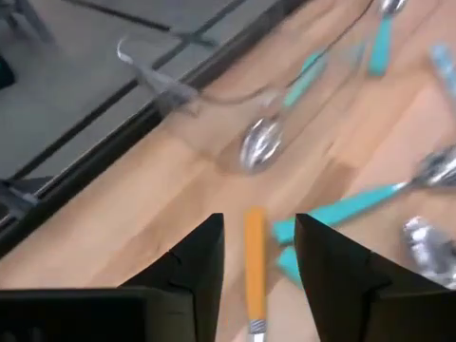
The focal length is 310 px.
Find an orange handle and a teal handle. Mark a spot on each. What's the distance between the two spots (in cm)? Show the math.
Orange handle: at (254, 218), depth ~ 27.9 cm
Teal handle: at (330, 214), depth ~ 26.6 cm
Difference across the image ~ 6.5 cm
Depth difference = 27.9 - 26.6 = 1.3 cm
Straight-line distance = sqrt(difference across the image**2 + depth difference**2) = sqrt(6.5**2 + 1.3**2) = 6.6 cm
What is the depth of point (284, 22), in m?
0.47
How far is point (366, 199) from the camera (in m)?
0.27
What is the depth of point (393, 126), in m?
0.32
